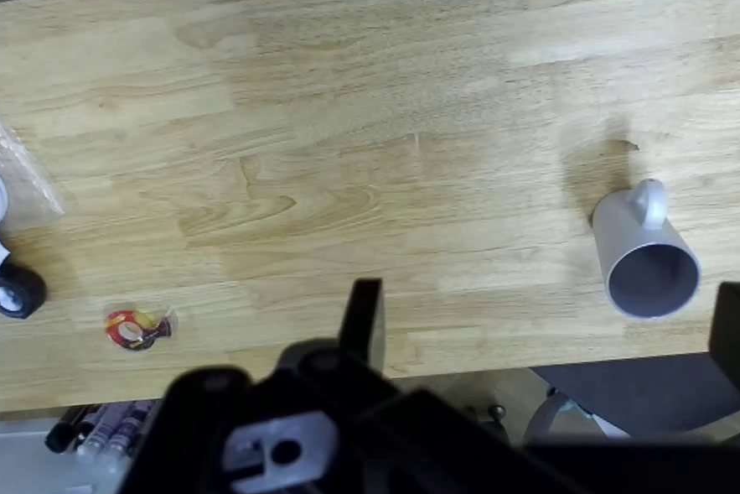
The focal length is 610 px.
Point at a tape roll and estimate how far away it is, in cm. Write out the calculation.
Location: (133, 330)
Edge pixels: (105, 330), (172, 330)
Size in the image = 172 − 105 = 67 px
True size ≈ 8.1 cm
Depth = focal length × true size / size in the image = 610 × 8.1 / 67 = 73.7 cm
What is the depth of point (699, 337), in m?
0.742
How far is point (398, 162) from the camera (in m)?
0.655
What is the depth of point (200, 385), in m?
0.105
